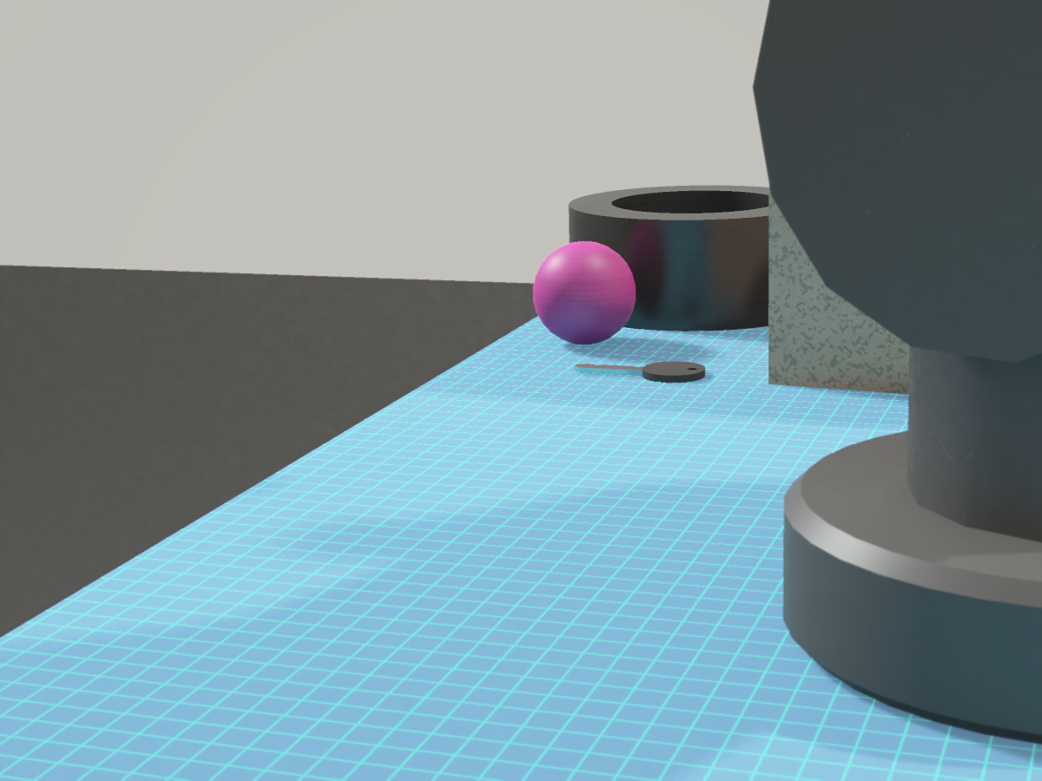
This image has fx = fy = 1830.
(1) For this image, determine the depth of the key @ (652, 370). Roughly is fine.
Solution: about 698 mm
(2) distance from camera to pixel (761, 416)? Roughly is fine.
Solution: about 639 mm
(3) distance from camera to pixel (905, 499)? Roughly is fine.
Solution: about 422 mm
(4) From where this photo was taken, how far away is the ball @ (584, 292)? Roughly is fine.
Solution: about 738 mm
